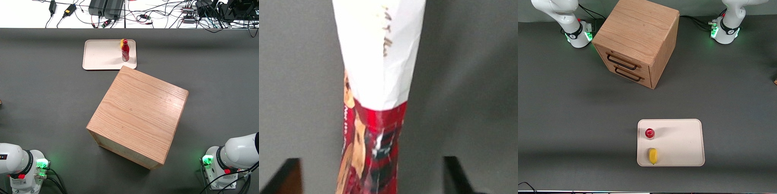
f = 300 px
depth of the box near (377, 32) (inches): 4.1
camera depth of point (501, 182) (inches): 9.7
distance from the box near (377, 32) to point (348, 142) (inches): 3.8
point (484, 29) to point (280, 29) dist (inches): 5.5
distance point (515, 69) to point (420, 97) (inches): 2.7
